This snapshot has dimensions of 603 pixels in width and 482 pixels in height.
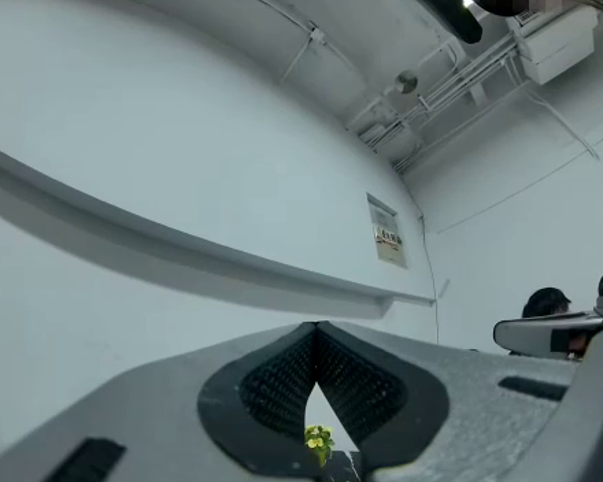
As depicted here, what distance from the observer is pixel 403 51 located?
1.35 metres

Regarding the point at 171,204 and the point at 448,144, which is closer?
the point at 171,204

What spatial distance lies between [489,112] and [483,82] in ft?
1.16

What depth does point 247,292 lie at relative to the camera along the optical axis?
872 mm

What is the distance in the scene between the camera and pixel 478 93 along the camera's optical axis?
1.46 meters

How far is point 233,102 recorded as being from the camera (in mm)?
1010

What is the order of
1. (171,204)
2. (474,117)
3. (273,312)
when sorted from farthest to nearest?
(474,117)
(273,312)
(171,204)

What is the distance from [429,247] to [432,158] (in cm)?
110.9

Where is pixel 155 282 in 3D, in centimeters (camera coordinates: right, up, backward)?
(-52.2, -15.8, -66.1)

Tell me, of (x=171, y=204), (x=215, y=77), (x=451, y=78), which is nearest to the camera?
(x=171, y=204)

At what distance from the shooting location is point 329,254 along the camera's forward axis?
3.354 ft

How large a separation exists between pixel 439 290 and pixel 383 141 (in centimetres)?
165.5

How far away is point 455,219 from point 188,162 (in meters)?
2.23

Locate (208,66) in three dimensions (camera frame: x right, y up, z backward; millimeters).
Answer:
(-604, 1096, -997)

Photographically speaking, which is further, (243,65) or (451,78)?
(451,78)

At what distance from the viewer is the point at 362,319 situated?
1236mm

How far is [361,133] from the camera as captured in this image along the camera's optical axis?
198.9cm

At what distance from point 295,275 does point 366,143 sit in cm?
179.5

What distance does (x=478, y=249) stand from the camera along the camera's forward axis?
1.51 meters

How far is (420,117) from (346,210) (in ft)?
5.20

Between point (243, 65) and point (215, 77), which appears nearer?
point (215, 77)

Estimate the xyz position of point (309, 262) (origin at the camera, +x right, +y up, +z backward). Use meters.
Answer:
(0.033, -0.095, -0.917)

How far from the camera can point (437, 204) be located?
194.7 centimetres
